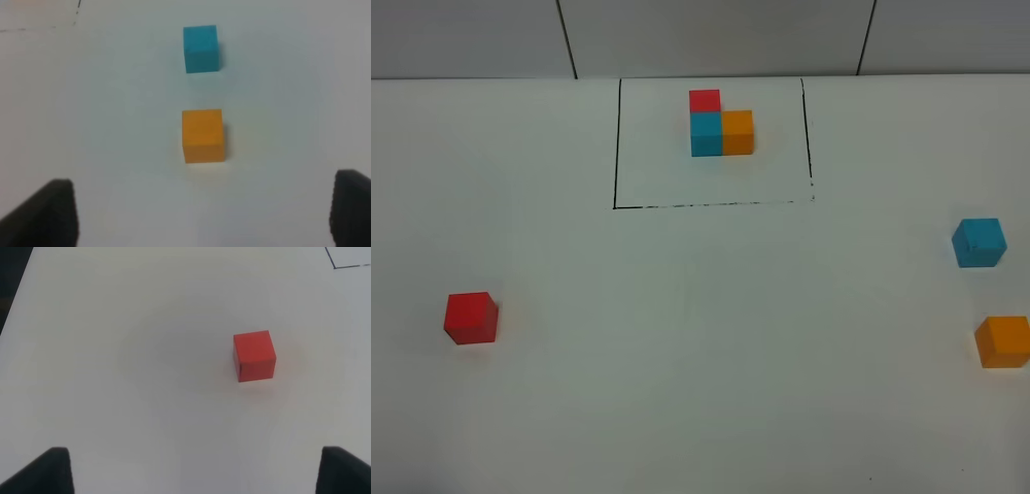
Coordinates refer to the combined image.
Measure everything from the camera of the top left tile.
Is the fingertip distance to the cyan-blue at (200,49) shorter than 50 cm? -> Yes.
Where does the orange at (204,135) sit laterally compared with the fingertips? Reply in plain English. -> It comes to 1.4 cm to the right.
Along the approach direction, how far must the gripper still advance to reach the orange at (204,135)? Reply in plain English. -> About 22.4 cm.
